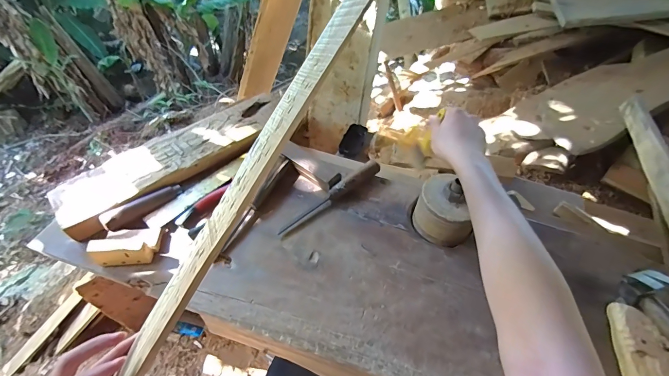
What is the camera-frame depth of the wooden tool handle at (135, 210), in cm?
56.1
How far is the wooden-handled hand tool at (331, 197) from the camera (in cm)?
60.2
